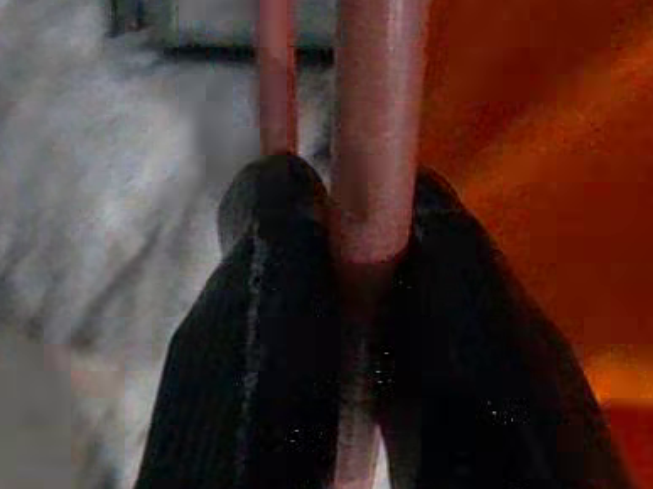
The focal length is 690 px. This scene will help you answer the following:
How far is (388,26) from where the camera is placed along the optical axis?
6.1 cm

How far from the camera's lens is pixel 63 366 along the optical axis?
28.22 inches

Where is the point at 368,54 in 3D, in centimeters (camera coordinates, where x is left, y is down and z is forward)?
(-0.4, -1.7, 6.2)

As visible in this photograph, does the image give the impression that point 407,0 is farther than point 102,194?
No

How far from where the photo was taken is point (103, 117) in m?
0.796

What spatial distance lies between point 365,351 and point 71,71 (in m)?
0.828

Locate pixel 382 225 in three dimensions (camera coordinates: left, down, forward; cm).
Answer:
(-0.6, -0.2, 7.0)

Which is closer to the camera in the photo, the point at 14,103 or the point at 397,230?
the point at 397,230

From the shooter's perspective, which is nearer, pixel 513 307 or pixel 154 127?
pixel 513 307

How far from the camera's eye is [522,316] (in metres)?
0.067

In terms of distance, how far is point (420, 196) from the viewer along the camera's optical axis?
0.079 m

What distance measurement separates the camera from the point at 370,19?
6.1 cm

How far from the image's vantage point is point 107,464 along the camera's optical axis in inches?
27.48

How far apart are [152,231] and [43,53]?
275 millimetres

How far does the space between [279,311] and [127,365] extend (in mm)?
703

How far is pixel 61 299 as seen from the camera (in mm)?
734

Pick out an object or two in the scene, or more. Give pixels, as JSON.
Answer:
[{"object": "pink hanger", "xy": [383, 12]}]

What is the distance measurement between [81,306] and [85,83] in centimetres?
27.4
